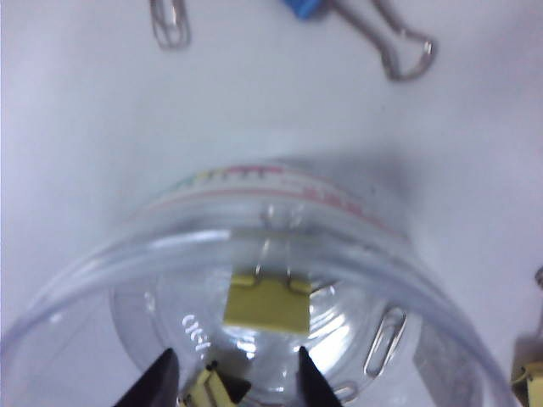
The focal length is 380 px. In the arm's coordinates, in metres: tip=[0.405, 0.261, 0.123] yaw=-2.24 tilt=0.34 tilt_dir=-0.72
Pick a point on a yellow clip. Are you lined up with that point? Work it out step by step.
Yellow clip: pixel (272, 304)
Going straight down, the gripper lands at: (245, 318)
Error right in the picture ≈ 0.007 m
Error up in the picture ≈ 0.002 m
Picture right, in the arm's axes = (cos(yaw), sin(yaw)) = (cos(-2.24), sin(-2.24)) = (-0.620, -0.784)
Picture up, in the arm's axes = (-sin(yaw), cos(yaw)) = (0.784, -0.620)
Move = error right × picture right + error up × picture up = 0.007 × (-0.620, -0.784) + 0.002 × (0.784, -0.620) = (-0.003, -0.007) m
New position = tip + move = (0.405, 0.261) + (-0.003, -0.007) = (0.402, 0.254) m
Length of the move = √((-0.003)² + (-0.007)²) = 0.008 m
Lined up (within 0.02 m)? 0.008 < 0.02, so yes
